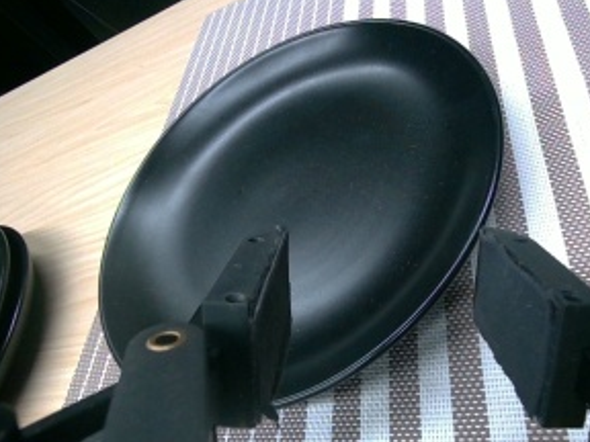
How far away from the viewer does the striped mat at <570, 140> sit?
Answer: 174 mm
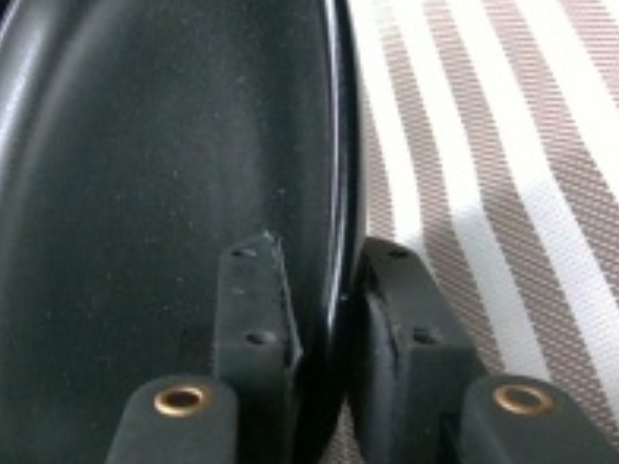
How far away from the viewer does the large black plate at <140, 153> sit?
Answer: 199 mm
